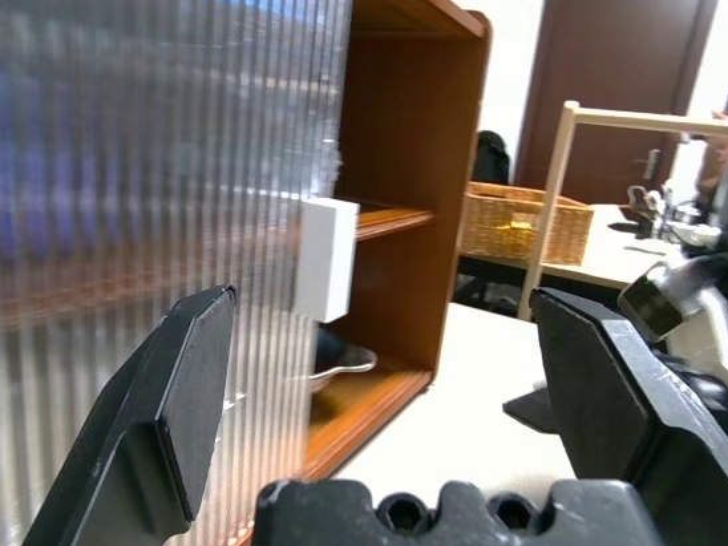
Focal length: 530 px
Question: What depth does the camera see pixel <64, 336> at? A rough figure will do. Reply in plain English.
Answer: Looks like 6 inches.

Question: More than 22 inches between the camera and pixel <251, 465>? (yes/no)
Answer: no

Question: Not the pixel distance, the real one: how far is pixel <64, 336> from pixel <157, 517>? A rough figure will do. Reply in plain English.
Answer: My estimate is 4 inches.

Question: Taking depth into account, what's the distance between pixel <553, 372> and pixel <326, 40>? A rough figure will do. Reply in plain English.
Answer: It's about 7 inches.

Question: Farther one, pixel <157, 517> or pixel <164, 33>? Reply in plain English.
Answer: Pixel <164, 33> is the farther one.

